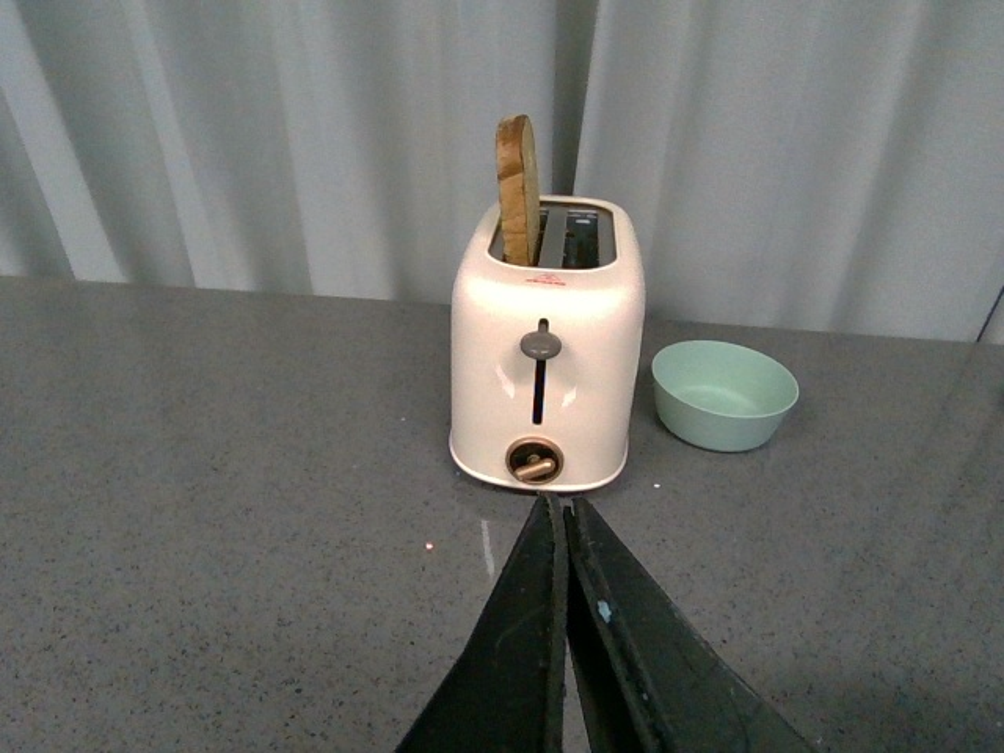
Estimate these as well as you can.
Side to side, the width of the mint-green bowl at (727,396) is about four inches.
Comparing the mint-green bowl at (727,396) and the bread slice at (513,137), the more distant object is the mint-green bowl.
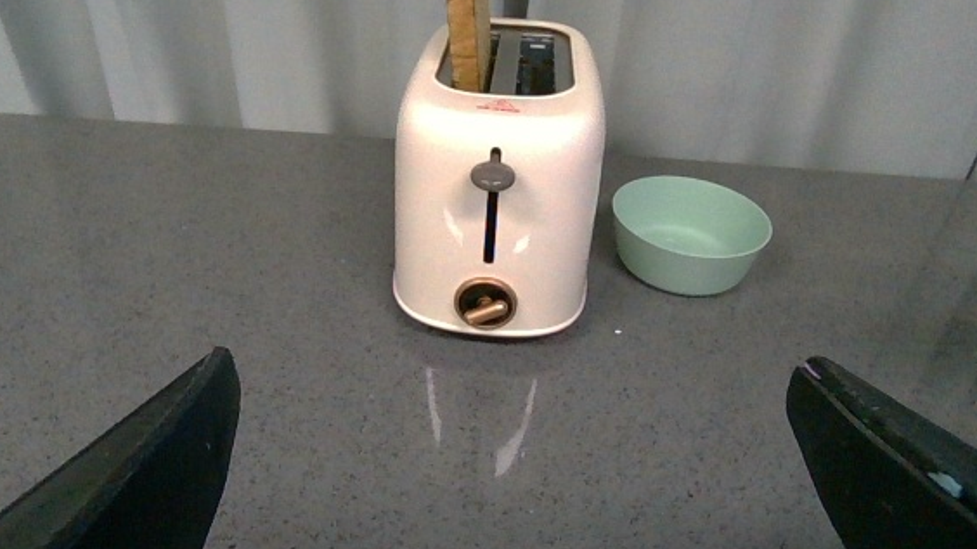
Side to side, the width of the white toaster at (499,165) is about five inches.
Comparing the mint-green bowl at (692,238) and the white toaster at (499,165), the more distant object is the mint-green bowl.
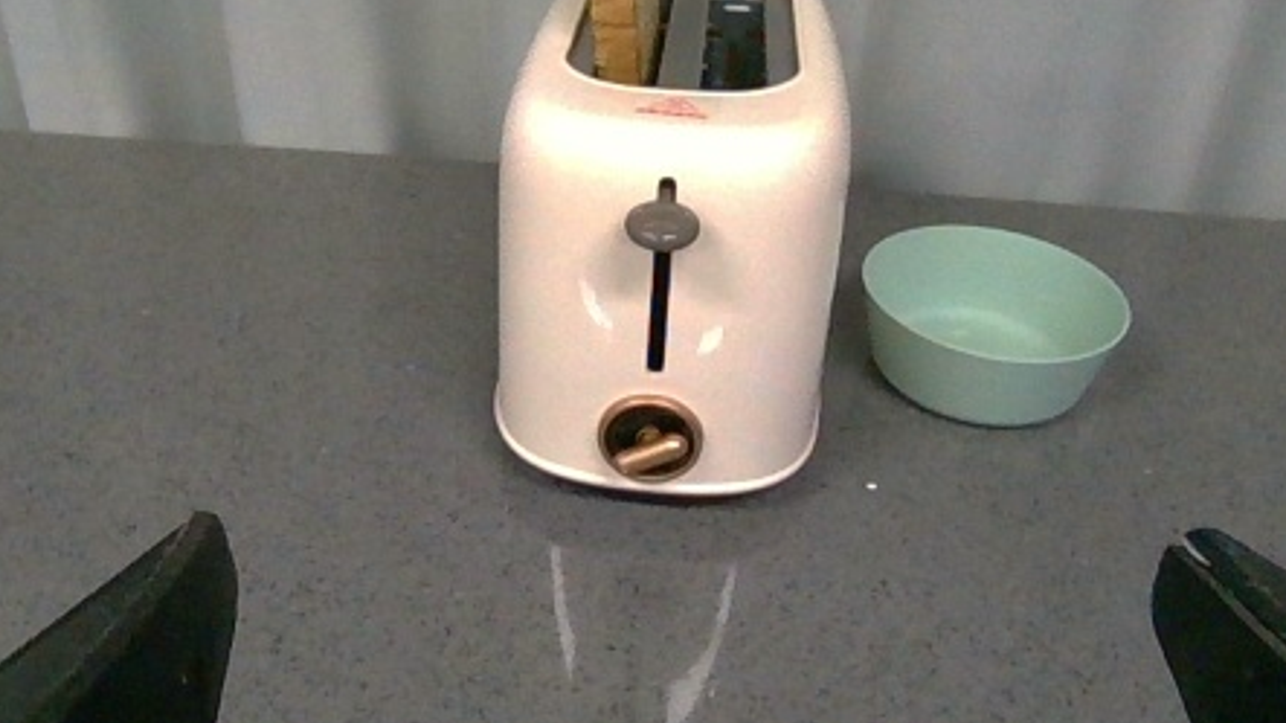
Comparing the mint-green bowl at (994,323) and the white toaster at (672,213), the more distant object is the mint-green bowl.
